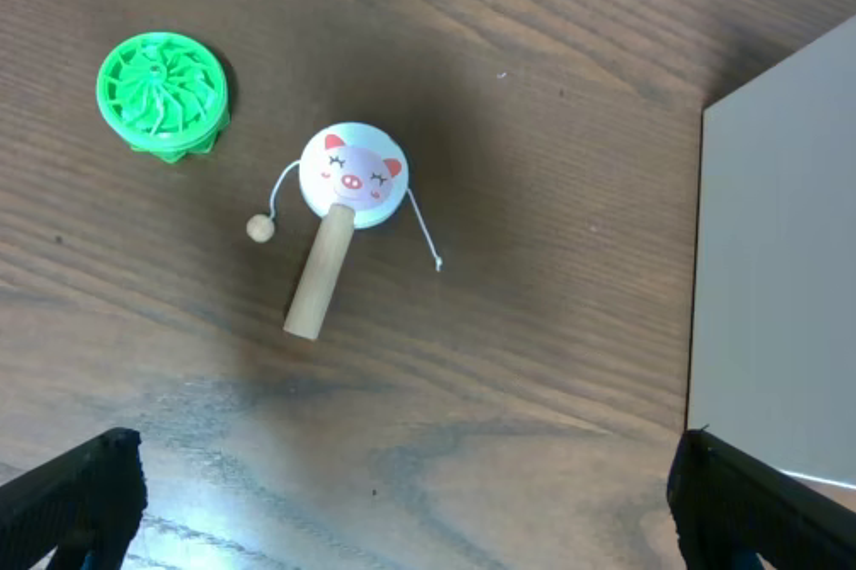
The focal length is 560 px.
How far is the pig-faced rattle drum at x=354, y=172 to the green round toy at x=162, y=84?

Roughly 8.7 cm in a straight line.

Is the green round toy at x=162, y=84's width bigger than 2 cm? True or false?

true

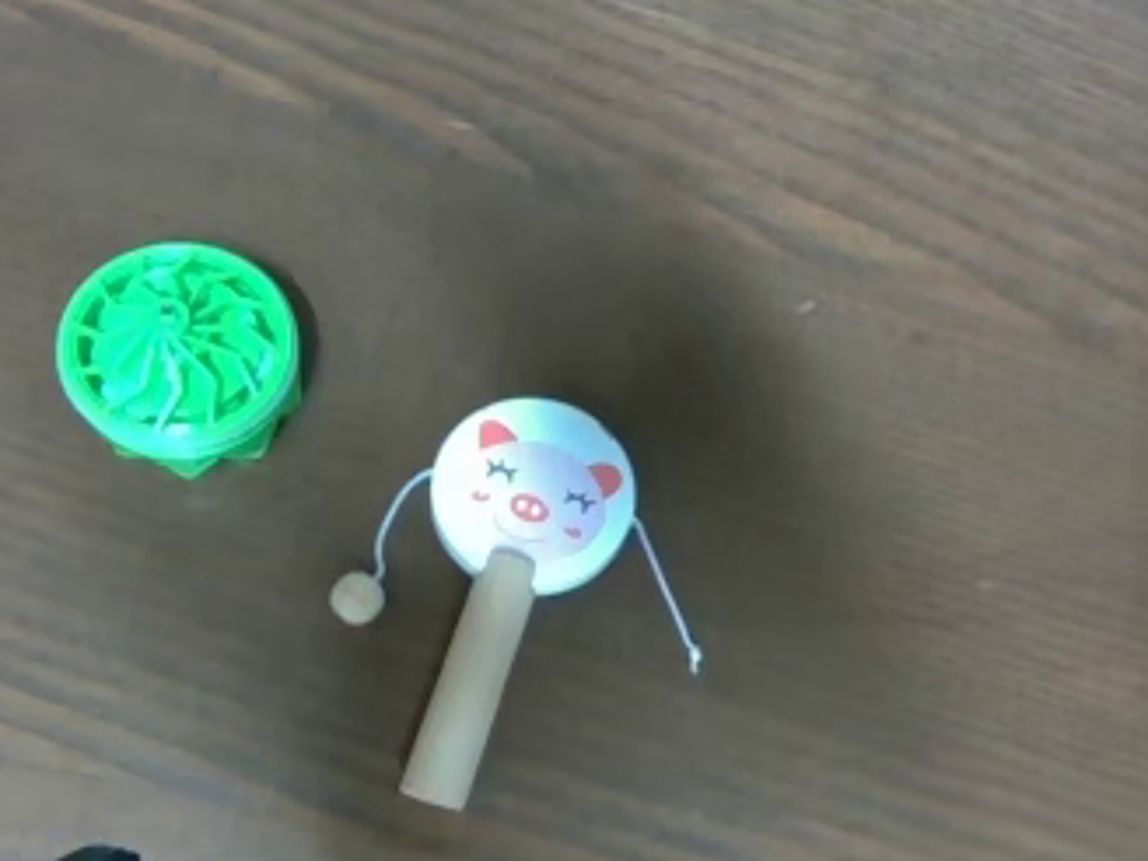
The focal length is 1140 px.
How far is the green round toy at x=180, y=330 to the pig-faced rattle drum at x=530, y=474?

Roughly 8.5 cm in a straight line.

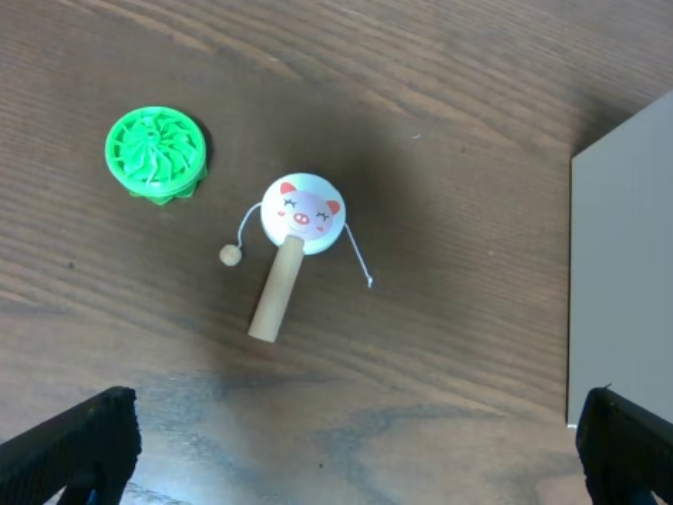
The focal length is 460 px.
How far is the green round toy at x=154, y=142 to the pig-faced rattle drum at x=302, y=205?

Roughly 8.7 cm in a straight line.

